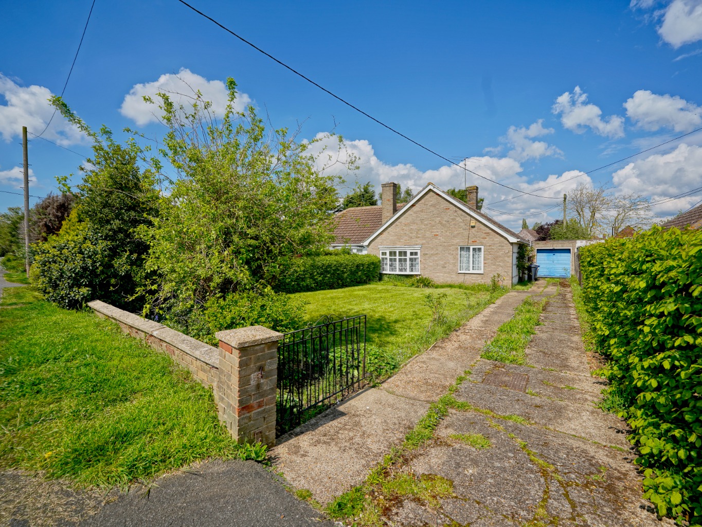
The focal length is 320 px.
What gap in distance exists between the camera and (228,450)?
342 centimetres

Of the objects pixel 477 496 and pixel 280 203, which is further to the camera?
pixel 280 203

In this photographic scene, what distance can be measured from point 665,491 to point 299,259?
6.06 metres

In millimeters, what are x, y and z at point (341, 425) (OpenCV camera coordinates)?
(-104, 2029, 4006)

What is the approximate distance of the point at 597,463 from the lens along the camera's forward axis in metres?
3.22

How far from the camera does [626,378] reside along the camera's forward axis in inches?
143

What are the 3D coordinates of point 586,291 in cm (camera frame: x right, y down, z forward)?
(709, 83, 925)

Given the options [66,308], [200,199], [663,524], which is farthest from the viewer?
[66,308]

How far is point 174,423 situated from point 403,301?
10.4 meters

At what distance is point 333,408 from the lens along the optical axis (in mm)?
4485

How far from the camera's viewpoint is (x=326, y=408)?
177 inches

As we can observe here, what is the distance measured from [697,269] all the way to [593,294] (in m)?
5.87

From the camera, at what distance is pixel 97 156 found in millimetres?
10704

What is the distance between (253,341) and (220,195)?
380 cm

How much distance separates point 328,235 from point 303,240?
0.60 meters

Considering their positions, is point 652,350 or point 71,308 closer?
point 652,350

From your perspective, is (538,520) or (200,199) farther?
(200,199)

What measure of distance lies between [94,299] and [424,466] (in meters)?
11.0

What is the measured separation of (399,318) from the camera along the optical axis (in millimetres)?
10237

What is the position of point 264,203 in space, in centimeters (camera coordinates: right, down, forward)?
(-163, -114, 619)

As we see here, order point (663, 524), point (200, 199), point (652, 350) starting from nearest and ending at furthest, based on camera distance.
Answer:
point (663, 524), point (652, 350), point (200, 199)

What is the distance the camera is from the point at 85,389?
4.63 metres

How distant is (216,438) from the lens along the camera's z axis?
3.54 meters
